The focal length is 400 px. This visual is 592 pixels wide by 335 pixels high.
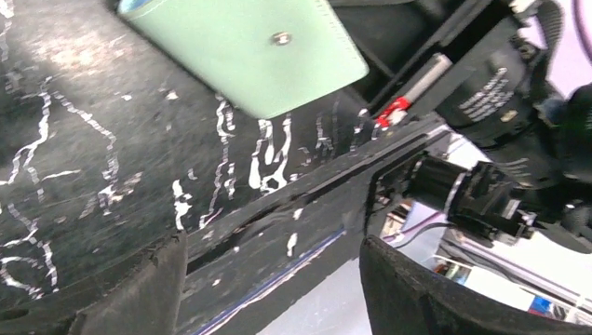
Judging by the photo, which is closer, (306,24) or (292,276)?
(306,24)

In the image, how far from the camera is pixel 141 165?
0.22 meters

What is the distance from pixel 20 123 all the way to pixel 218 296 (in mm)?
205

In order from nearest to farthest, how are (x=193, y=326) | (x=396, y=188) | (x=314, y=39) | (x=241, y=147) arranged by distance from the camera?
(x=314, y=39), (x=241, y=147), (x=193, y=326), (x=396, y=188)

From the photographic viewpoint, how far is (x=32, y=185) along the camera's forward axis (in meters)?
0.18

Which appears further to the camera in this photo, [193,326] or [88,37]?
[193,326]

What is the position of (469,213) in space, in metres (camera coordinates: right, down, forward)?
(0.188, 0.051, 0.443)

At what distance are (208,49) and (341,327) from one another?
0.48 meters

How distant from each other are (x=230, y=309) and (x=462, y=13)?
0.895ft

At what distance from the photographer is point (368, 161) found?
432 millimetres

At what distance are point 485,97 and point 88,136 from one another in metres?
0.21

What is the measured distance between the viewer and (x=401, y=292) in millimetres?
102

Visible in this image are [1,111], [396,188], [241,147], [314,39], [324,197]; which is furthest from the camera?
[396,188]

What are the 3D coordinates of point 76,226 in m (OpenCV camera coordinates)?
(-0.113, 0.030, 0.200)

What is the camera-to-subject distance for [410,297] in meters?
0.10

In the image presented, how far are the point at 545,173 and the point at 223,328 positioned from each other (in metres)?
0.27

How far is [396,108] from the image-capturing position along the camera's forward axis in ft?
0.76

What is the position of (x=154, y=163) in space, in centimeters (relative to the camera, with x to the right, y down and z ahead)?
(-8.0, -0.2, 22.3)

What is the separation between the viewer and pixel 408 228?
59.8 cm

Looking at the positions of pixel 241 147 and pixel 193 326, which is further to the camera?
pixel 193 326

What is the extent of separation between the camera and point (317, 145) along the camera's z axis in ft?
1.13

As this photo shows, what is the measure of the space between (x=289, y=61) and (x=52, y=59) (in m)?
0.11

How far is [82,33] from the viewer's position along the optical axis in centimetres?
17.1
